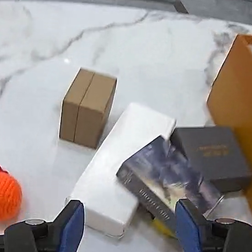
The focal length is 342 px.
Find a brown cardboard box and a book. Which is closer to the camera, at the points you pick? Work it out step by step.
Brown cardboard box: pixel (89, 108), depth ≈ 32.0 cm
Book: pixel (169, 180), depth ≈ 28.9 cm
Compare the depths: 28.9 < 32.0
Answer: book
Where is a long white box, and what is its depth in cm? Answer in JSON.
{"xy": [112, 172], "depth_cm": 31.0}
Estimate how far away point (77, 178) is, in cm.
33.1
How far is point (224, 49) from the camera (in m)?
0.57
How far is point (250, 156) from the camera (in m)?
0.35
